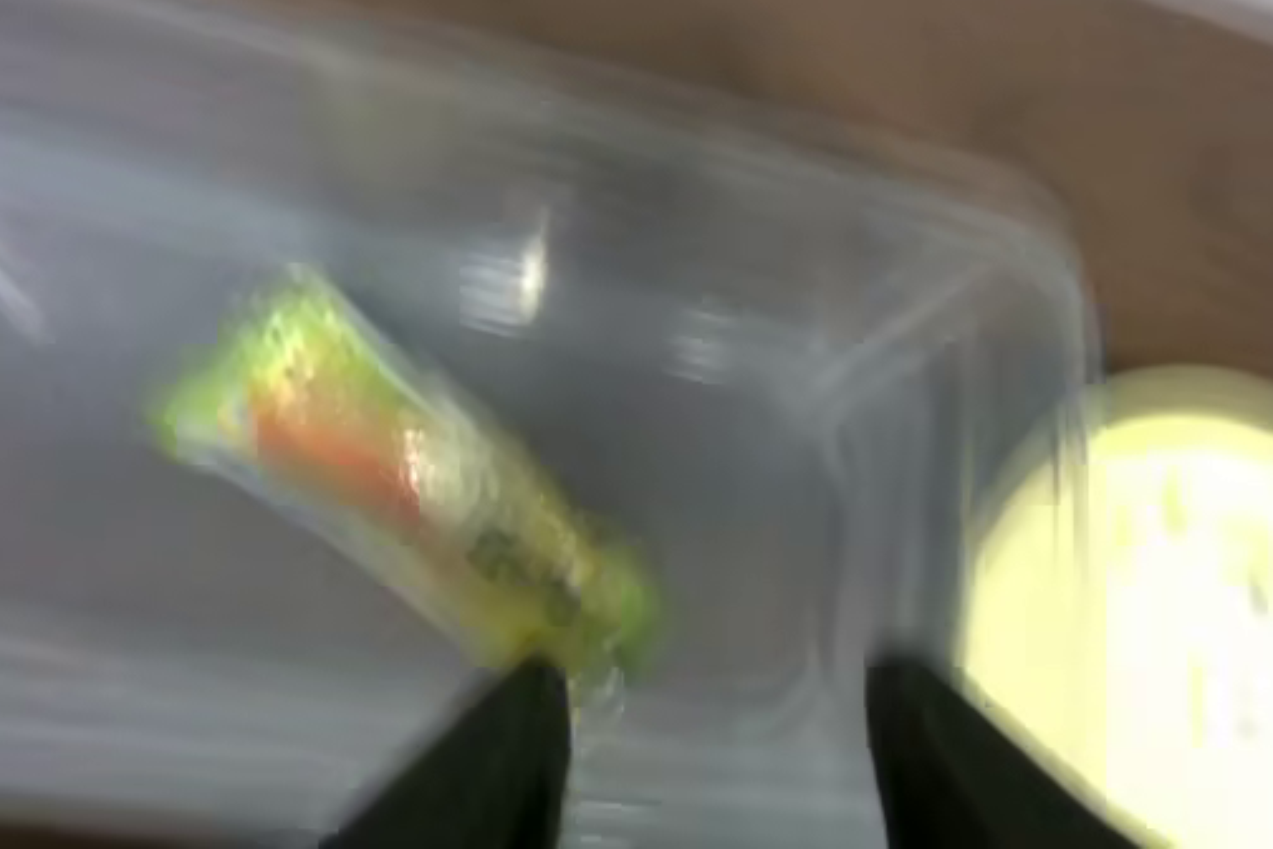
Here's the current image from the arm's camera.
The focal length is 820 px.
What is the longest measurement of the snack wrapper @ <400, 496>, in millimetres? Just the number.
143

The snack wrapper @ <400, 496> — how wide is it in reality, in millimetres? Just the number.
50

